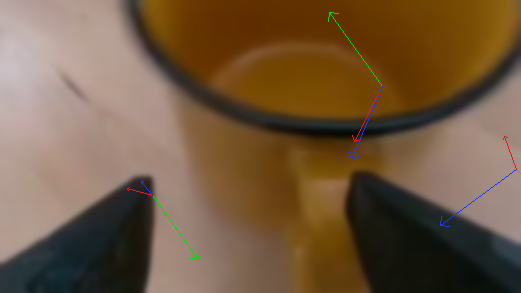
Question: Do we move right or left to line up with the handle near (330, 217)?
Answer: Right

